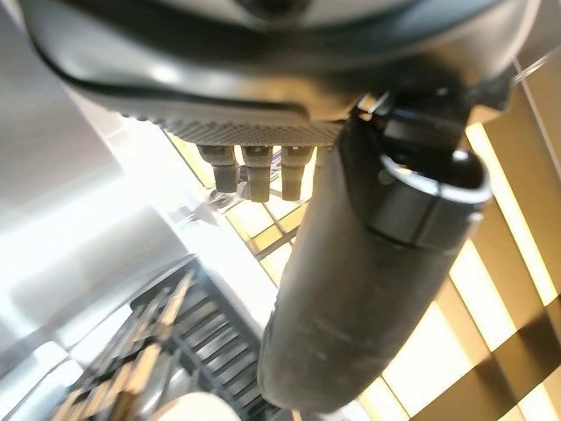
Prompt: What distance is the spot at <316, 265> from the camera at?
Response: Approximately 2.5 inches

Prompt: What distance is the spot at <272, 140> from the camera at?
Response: Approximately 3.3 inches

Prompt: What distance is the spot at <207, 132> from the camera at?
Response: Approximately 3.0 inches

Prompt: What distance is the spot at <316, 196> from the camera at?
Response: Approximately 2.4 inches

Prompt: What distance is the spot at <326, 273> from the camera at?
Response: Approximately 2.4 inches

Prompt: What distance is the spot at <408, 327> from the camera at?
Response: Approximately 2.5 inches

